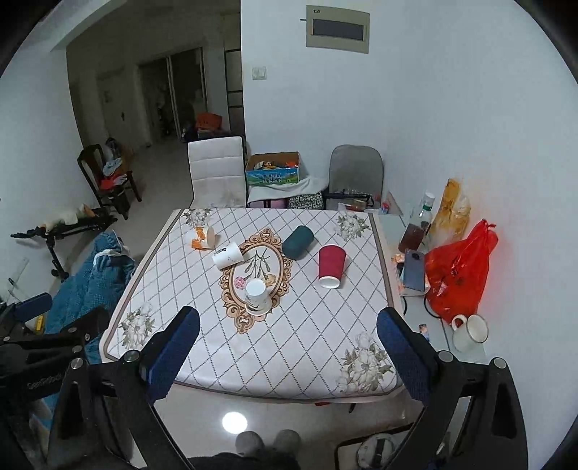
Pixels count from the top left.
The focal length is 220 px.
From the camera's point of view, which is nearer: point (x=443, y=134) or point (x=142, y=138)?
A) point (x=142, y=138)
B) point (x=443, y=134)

B

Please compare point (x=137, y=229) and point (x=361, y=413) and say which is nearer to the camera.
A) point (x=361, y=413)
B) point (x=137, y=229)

A

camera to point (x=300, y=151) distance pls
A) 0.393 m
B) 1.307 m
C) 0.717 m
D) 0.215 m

B

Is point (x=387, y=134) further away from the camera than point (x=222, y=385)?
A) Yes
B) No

A

